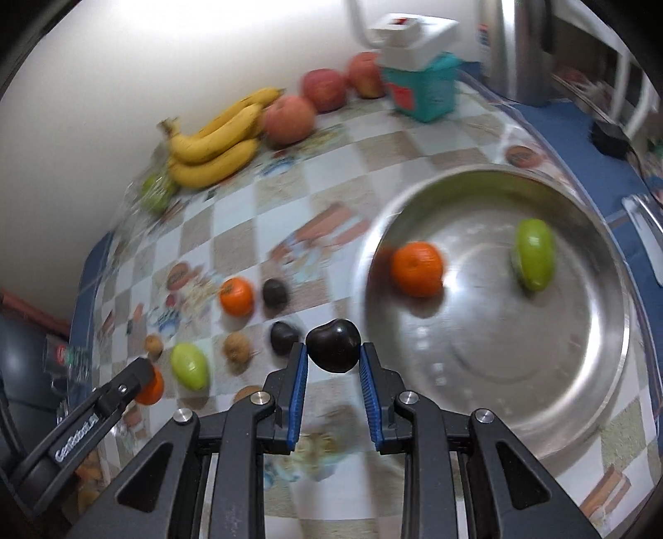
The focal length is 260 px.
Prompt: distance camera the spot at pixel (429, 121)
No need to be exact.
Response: Roughly 24 centimeters

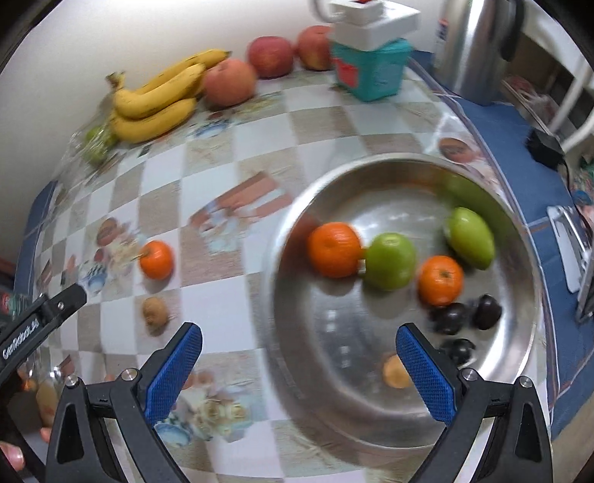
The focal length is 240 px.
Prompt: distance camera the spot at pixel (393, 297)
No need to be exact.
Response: Roughly 16 centimeters

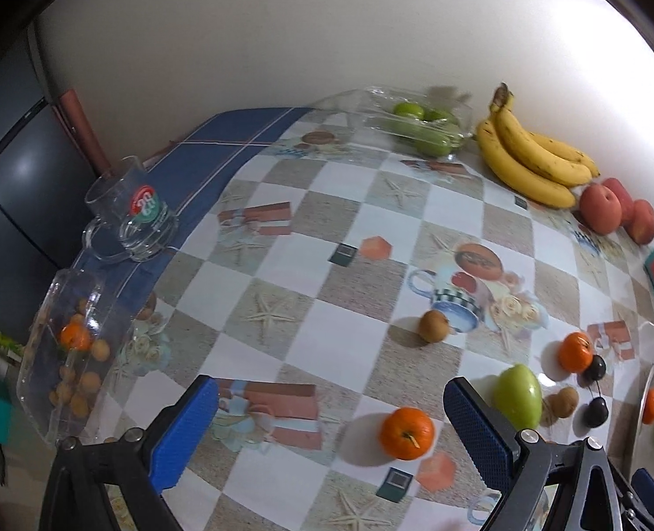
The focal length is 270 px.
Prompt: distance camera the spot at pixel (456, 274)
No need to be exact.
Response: Roughly 23 centimeters

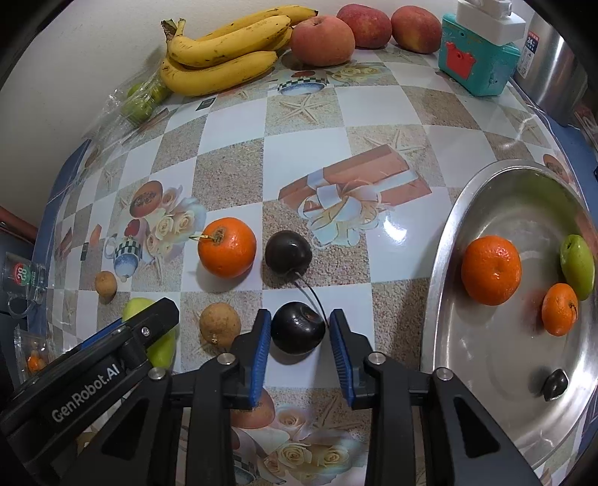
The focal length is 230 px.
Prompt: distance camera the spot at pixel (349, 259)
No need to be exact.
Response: Roughly 13 centimeters

